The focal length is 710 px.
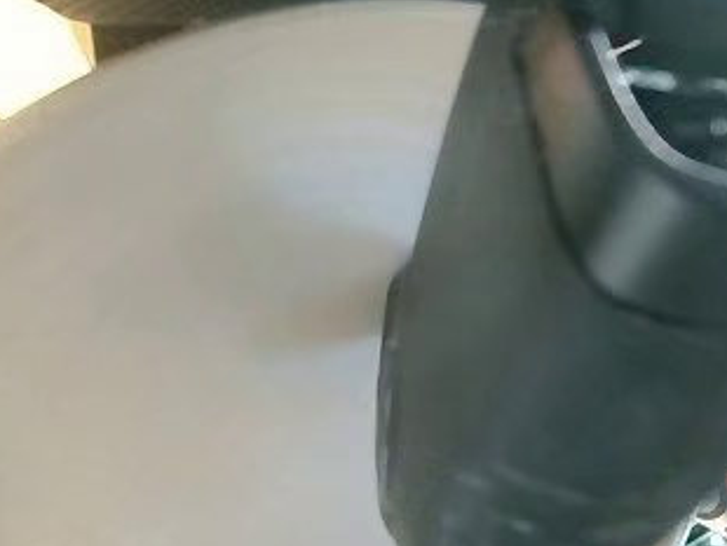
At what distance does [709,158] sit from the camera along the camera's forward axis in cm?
5.2

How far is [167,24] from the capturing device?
7.1cm

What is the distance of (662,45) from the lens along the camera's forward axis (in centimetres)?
5.5

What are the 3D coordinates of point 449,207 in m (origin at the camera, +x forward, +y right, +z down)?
(0.066, 0.008, -0.006)

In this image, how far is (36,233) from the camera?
0.238ft

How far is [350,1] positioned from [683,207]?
0.035 m

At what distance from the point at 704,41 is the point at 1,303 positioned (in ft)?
0.234

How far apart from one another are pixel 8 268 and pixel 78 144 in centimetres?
1.6

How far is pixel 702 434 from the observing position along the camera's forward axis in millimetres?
64

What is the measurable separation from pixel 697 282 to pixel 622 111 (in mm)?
14

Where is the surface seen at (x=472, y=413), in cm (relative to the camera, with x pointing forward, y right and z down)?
(7.2, 1.0, 1.4)

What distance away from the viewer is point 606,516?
7.5cm

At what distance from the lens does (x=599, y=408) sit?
0.210 feet

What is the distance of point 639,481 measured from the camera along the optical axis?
7.0 centimetres

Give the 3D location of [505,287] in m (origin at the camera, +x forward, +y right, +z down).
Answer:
(0.063, 0.012, 0.001)

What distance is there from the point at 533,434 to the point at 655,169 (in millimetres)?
32

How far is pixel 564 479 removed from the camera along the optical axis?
0.237ft
